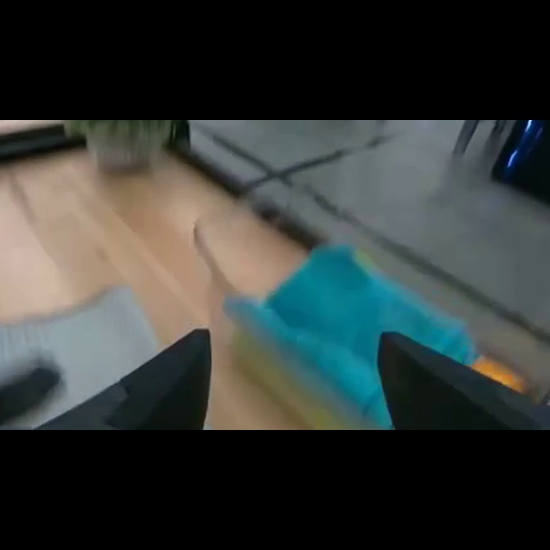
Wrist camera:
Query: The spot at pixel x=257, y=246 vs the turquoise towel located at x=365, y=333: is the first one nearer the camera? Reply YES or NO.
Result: NO
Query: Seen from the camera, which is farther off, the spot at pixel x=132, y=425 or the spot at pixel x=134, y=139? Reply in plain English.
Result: The spot at pixel x=134, y=139, by depth.
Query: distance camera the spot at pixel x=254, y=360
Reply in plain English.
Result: It's 32.6 centimeters away.
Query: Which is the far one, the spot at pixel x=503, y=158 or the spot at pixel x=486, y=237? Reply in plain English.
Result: Probably the spot at pixel x=503, y=158.
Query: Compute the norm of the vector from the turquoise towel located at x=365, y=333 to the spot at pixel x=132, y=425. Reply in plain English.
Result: I get 26.6 centimeters.
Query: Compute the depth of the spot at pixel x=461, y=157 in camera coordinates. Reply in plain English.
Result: Estimated at 291.3 centimeters.
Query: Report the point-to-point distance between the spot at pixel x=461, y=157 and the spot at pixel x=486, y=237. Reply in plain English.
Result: roughly 98.3 centimeters
